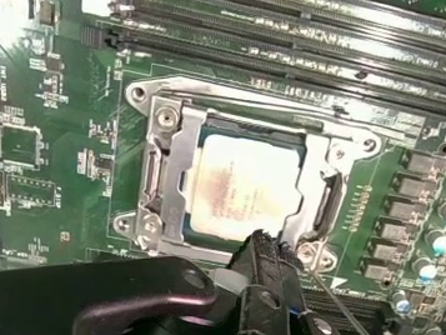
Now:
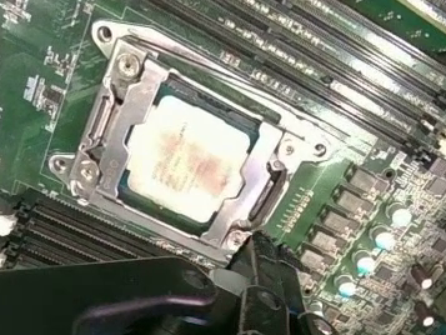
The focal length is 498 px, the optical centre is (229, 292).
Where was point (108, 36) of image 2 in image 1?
[141, 96]
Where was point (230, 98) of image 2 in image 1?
[270, 120]
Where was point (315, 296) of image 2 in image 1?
[396, 286]
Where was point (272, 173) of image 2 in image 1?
[327, 179]
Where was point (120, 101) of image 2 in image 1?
[167, 152]
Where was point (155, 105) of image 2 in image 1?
[200, 147]
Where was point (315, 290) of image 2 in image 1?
[394, 280]
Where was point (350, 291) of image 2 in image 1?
[431, 273]
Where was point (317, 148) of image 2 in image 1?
[366, 143]
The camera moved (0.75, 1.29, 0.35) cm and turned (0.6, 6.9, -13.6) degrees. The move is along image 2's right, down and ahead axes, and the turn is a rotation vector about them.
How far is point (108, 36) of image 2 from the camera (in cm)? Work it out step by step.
Same point in image 1: (141, 96)
Lens distortion: small
With the camera's turn undone = (141, 96) rotated by (-0.6, -6.9, 13.6) degrees = (128, 75)
Parallax in y = 75 - 36 = 39 px
Pixels from centre = 75 - 292 = -217 px
Depth = (focal length * move down - pixels from centre * move ahead) / parallax = (498 * 1.29 - (-217) * 0.35) / 39 = (642.42 - (-75.95)) / 39 = 718.37 / 39 = 18.4 cm
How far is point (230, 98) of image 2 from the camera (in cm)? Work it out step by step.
Same point in image 1: (270, 120)
Lens distortion: small
With the camera's turn undone = (270, 120) rotated by (-0.6, -6.9, 13.6) degrees = (249, 134)
Parallax in y = 134 - 98 = 36 px
Pixels from centre = 134 - 292 = -158 px
Depth = (focal length * move down - pixels from centre * move ahead) / parallax = (498 * 1.29 - (-158) * 0.35) / 36 = (642.42 - (-55.3)) / 36 = 697.72 / 36 = 19.4 cm
